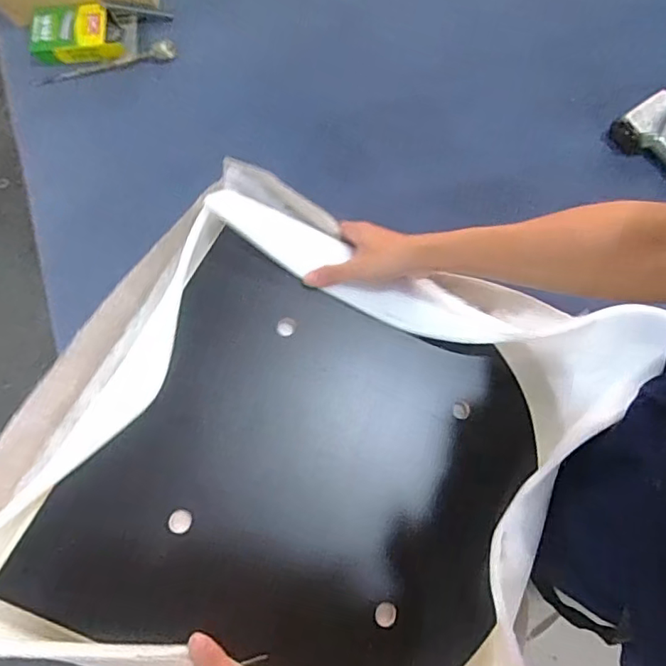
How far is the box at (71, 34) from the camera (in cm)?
80.9
